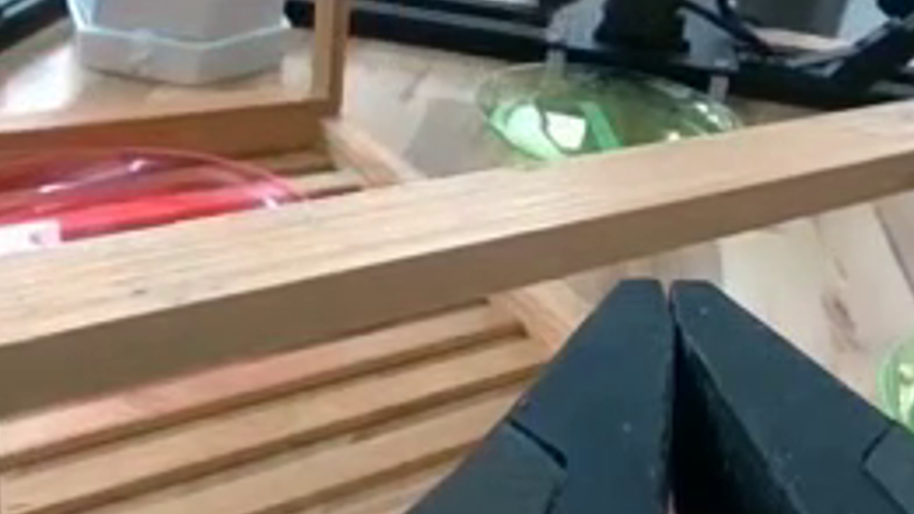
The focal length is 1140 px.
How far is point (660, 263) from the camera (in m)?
0.525
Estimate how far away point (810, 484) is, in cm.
6.6
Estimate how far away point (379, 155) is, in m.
0.551
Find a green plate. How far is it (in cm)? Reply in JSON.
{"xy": [572, 110], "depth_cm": 69.3}
